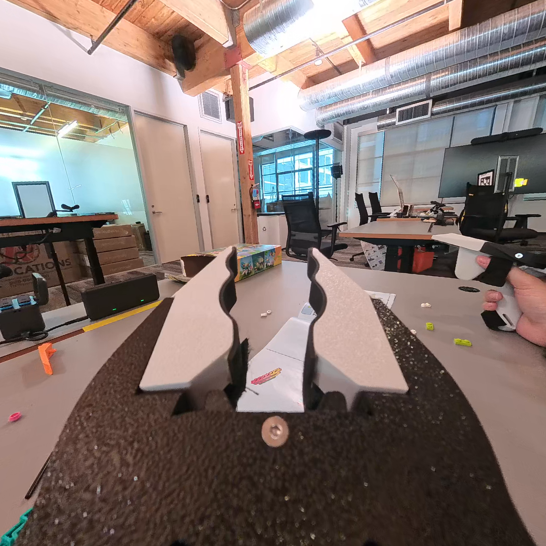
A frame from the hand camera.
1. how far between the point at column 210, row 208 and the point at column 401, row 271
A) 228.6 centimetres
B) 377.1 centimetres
B) 377.1 centimetres
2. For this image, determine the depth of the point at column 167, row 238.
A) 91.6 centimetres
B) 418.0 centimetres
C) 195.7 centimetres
B) 418.0 centimetres
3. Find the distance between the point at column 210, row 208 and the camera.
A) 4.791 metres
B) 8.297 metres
A) 4.791 metres
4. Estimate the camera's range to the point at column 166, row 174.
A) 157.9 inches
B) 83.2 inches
A) 157.9 inches
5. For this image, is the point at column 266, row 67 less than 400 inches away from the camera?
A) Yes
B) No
A) Yes
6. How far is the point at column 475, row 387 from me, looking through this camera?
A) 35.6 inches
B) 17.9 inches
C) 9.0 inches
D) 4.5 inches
C) 9.0 inches
